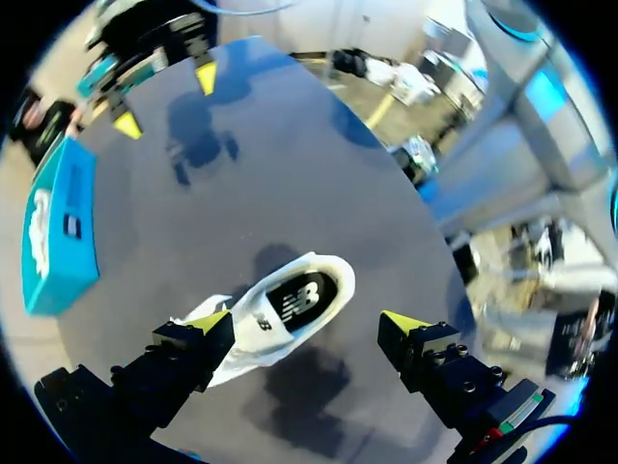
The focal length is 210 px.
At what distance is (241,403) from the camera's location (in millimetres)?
227

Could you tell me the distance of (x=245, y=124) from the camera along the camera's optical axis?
35.0 centimetres

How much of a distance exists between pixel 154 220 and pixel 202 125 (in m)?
0.221

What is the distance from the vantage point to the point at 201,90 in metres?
0.374

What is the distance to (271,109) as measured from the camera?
36.6 centimetres

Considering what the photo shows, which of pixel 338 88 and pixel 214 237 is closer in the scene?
pixel 214 237

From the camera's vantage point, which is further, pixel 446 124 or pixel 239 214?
pixel 446 124

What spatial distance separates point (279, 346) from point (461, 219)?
0.679 meters

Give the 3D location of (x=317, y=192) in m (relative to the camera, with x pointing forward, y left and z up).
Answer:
(0.325, -0.016, 0.071)

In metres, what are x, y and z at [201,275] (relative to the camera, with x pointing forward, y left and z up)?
(0.273, 0.159, -0.059)

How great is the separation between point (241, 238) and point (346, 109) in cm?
35.1

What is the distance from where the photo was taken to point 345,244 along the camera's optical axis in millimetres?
308

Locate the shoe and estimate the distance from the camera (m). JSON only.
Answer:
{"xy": [290, 309], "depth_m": 0.238}

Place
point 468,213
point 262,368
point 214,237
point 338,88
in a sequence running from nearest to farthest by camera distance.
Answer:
1. point 262,368
2. point 214,237
3. point 468,213
4. point 338,88

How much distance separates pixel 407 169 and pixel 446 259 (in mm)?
747

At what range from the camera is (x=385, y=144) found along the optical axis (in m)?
1.350

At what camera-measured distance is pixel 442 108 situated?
5.479 feet

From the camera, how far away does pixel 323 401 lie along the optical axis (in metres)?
0.242
